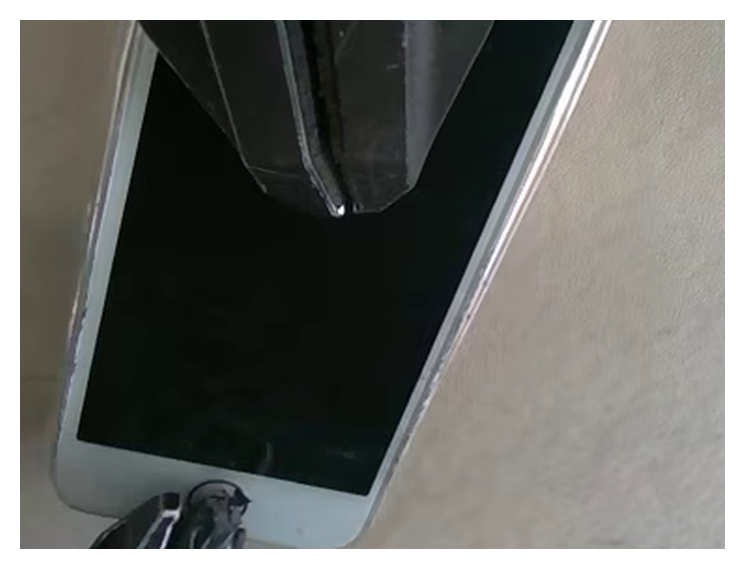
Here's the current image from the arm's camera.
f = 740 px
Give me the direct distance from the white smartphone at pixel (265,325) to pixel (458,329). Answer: 1.3 in
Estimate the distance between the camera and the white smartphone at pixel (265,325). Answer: 4.8 in
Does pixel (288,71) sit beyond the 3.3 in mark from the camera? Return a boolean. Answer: false
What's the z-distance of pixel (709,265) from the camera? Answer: 5.0 in
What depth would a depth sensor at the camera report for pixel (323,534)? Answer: 5.7 in
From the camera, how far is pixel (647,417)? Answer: 5.8 in
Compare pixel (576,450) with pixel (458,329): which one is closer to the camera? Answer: pixel (458,329)
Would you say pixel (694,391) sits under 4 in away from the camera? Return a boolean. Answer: false
